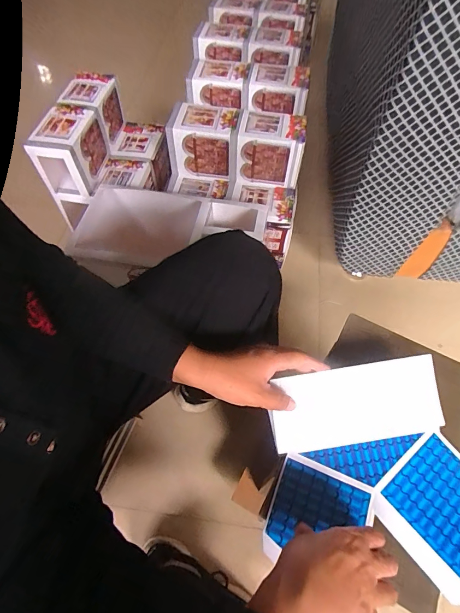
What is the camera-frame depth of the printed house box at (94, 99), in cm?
87.2
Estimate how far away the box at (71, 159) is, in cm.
81.2
